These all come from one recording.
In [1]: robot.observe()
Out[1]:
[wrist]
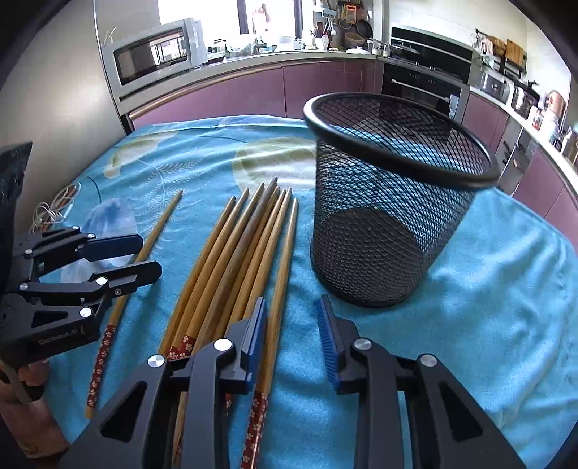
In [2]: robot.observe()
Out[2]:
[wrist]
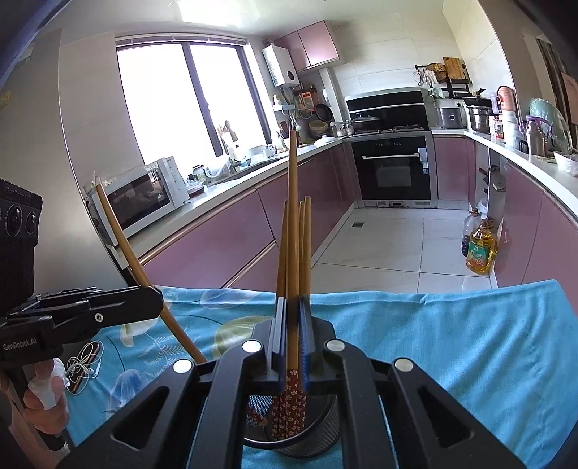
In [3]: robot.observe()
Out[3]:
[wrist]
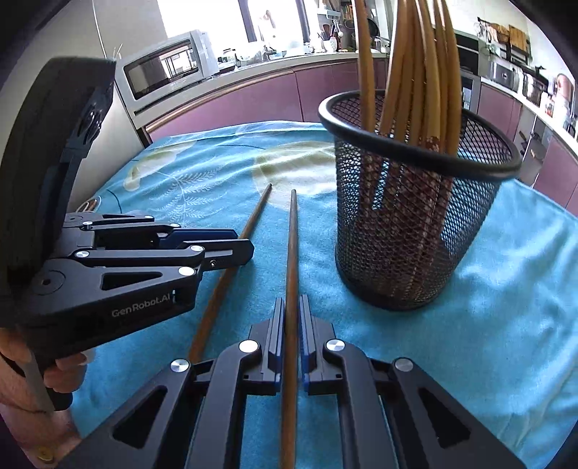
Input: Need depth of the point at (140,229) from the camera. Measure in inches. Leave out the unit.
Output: 4.7
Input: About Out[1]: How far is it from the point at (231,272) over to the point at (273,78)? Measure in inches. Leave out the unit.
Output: 40.4
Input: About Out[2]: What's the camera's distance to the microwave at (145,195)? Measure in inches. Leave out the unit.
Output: 30.9
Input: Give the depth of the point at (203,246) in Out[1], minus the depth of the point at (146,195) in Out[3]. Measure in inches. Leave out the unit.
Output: -3.8
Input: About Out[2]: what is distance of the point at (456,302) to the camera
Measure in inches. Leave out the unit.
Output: 9.0
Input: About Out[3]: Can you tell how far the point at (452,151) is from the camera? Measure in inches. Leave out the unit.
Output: 3.2
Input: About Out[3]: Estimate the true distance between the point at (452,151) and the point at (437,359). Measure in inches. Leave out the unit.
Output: 4.4
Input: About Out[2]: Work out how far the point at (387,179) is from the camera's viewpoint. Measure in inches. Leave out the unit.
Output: 79.7
